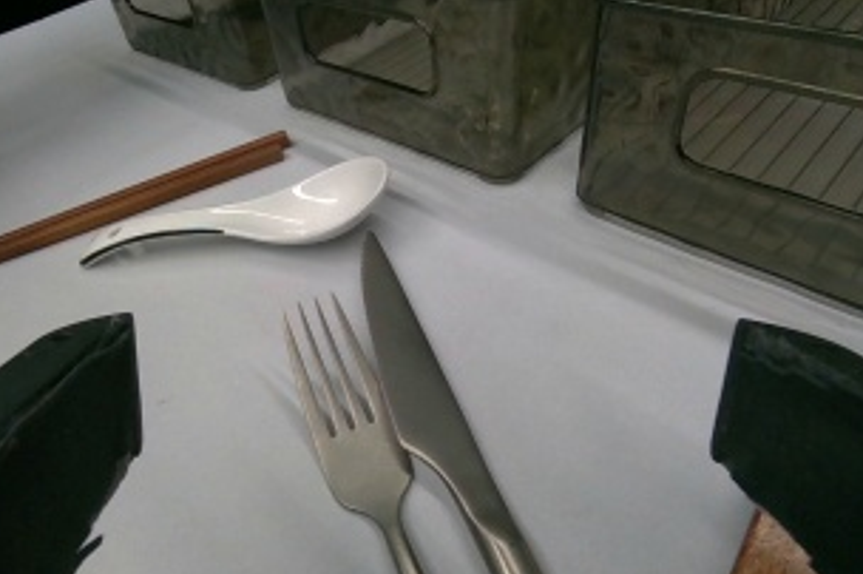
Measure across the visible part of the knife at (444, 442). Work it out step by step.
Actual size ~ 1.6 cm
Opposite edges: (418, 455), (469, 430)
Size in pixels = sqrt((469 - 418)**2 + (455 - 430)**2) = 57 px
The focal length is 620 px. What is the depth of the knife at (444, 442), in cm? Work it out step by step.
Depth = focal length * actual size / size in pixels = 620 * 1.6 / 57 = 17.4 cm
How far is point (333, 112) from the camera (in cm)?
30.5
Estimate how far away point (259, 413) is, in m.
0.188
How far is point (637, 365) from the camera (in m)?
0.179
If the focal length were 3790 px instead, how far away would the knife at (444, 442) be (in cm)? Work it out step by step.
Depth = focal length * actual size / size in pixels = 3790 * 1.6 / 57 = 106.4 cm
